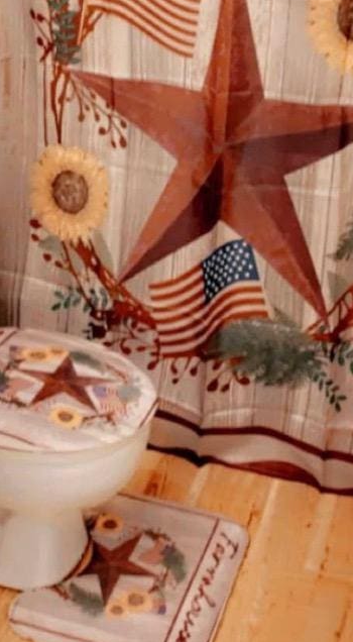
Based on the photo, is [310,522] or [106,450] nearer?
[106,450]

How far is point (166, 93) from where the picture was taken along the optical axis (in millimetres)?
2322

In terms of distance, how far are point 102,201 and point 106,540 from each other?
706 millimetres

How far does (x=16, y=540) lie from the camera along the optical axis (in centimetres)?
227

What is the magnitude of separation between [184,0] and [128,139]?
0.32 meters

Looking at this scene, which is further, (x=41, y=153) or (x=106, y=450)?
(x=41, y=153)

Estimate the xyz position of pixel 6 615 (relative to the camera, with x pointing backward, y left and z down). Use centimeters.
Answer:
(-222, 32, 55)

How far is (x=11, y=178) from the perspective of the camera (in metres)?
2.51

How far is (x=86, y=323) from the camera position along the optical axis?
2.61 m

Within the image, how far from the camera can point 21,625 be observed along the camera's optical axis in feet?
7.20

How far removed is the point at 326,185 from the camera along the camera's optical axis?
2336 mm

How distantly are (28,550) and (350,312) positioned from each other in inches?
32.2

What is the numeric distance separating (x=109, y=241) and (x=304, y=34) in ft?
2.06

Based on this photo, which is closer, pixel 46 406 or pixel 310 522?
pixel 46 406

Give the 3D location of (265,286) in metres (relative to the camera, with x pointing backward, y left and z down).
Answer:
(-2.47, -0.19, -0.08)

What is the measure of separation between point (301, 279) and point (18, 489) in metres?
0.76

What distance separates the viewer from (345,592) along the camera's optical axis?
2310 mm

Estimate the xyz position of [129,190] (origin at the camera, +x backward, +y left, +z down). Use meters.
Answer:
(-2.44, 0.10, -0.28)

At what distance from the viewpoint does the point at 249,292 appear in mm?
2488

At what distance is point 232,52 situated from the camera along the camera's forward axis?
226 cm

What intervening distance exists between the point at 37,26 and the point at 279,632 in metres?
1.29
